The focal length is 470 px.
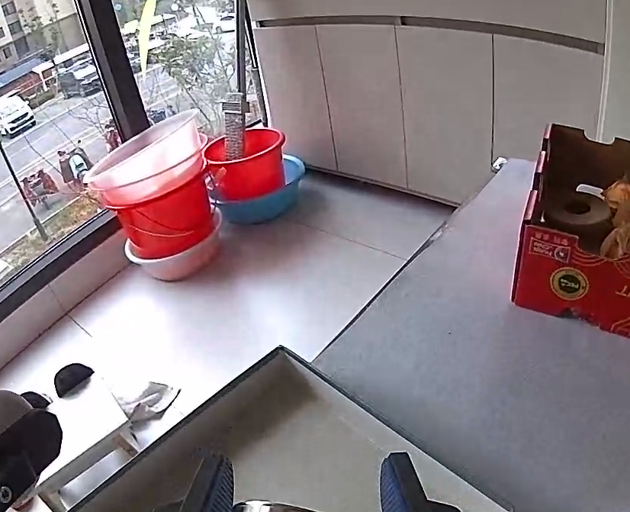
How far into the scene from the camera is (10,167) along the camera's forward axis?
124.0cm

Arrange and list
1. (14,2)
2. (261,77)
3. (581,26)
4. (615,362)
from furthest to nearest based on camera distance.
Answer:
(261,77) > (14,2) > (581,26) > (615,362)

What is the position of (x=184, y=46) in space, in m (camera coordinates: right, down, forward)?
(-0.447, -0.759, 1.517)

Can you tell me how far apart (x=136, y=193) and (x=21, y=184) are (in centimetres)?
45.1

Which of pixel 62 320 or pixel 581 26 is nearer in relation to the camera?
pixel 581 26

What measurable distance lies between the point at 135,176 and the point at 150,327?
42.6 cm

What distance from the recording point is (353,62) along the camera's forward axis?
135.7 cm

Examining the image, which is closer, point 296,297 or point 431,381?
point 431,381

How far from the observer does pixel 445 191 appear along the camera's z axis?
1417 mm

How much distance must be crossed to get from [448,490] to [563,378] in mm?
143

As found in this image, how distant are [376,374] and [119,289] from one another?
127.9 centimetres

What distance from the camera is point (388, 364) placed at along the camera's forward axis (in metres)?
0.364

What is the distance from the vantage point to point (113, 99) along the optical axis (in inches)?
54.23

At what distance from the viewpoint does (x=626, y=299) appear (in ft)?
1.072

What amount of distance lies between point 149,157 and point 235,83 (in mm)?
474

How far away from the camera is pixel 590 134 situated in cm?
99.3

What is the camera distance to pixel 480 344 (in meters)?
0.367

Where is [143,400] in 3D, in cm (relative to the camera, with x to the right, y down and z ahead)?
(-41.2, 33.6, 103.5)

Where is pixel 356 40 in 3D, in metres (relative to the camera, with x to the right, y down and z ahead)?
(0.123, -0.653, 1.305)

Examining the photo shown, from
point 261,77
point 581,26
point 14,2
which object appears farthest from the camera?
point 261,77

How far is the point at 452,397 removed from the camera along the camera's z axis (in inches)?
12.95

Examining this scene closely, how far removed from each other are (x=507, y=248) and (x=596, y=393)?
0.191 meters

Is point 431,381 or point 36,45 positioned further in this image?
point 36,45
